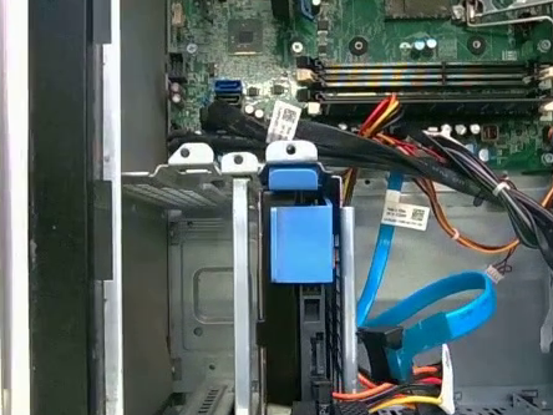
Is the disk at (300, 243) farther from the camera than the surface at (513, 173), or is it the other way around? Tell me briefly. The surface at (513, 173) sits farther back.
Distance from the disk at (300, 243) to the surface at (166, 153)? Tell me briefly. I'd say 15.8 cm.
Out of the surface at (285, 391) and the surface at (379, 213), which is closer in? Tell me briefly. It looks like the surface at (285, 391) is nearer.
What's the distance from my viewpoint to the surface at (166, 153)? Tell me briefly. Roughly 30.1 cm.
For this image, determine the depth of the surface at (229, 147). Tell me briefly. Maybe 25.9 cm.
